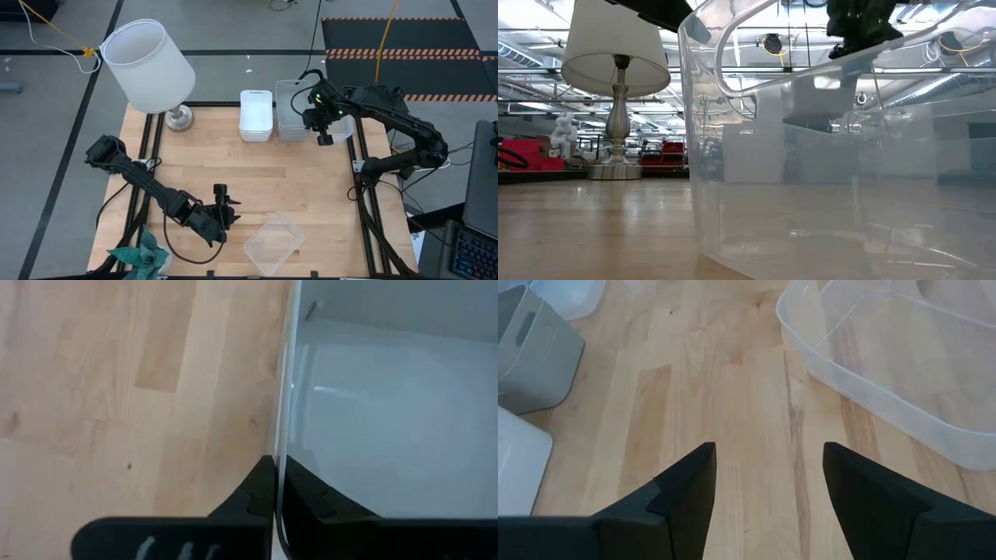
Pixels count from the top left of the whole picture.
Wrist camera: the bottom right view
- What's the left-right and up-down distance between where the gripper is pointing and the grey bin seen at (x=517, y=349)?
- 28.0cm left; 0.2cm up.
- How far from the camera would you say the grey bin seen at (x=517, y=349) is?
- 34.6cm.
